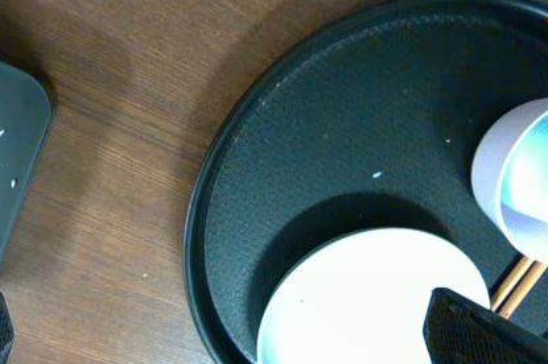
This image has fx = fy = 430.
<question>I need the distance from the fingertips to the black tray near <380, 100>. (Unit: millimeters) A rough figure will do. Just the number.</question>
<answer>252</answer>
